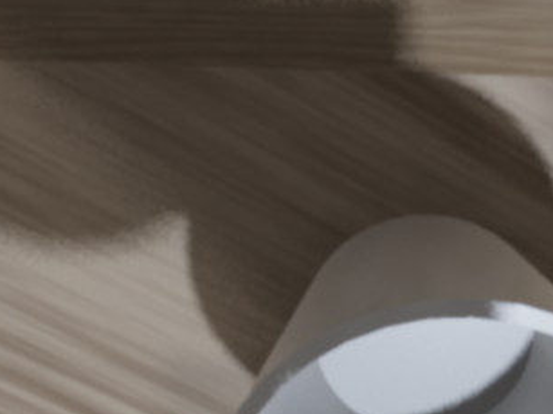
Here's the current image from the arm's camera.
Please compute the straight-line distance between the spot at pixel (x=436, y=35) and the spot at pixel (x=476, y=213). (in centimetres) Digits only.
3.9
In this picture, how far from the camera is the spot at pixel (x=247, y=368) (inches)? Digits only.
9.4
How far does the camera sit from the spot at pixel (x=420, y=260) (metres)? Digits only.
0.177
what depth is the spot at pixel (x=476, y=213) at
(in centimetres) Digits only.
22.3
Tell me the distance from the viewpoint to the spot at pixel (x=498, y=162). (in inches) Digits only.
8.6
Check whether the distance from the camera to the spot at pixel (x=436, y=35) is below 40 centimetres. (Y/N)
Y.
